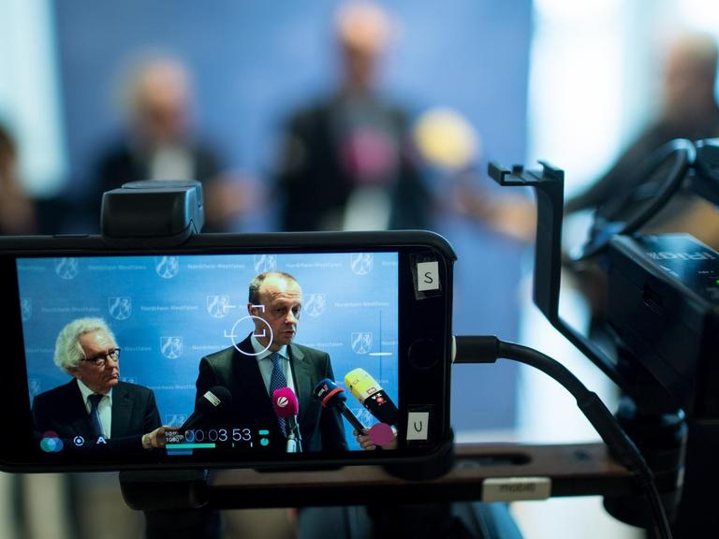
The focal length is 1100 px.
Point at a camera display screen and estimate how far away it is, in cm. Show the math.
Position in the image: (211, 350)
Endpoints: (25, 353), (396, 350)
Apparent span = √((396 - 25)² + (353 - 350)²) = 371 px
True span ≈ 11.9 cm
Depth = focal length · true span / apparent span = 1100 · 11.9 / 371 = 35.3 cm
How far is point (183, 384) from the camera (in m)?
0.355
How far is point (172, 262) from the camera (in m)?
0.347
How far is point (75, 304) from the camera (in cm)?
34.9
